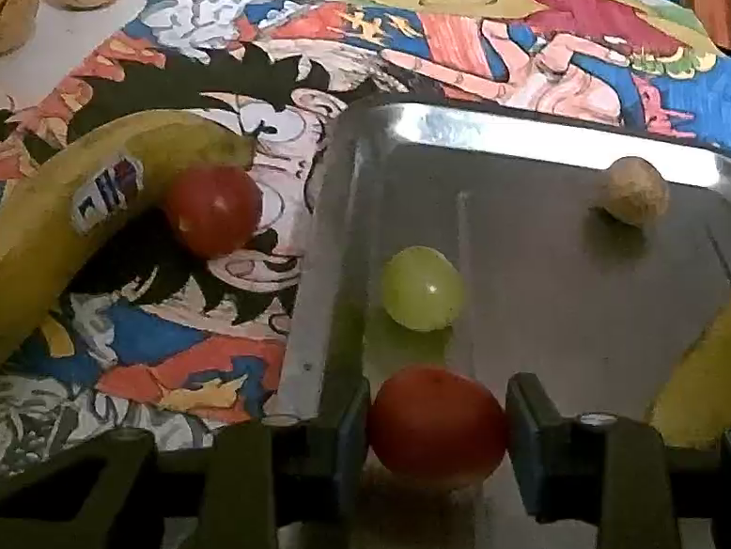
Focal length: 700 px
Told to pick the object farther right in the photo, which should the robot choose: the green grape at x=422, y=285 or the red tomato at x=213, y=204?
the green grape
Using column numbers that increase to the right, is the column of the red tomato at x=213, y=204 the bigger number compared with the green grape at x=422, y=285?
no
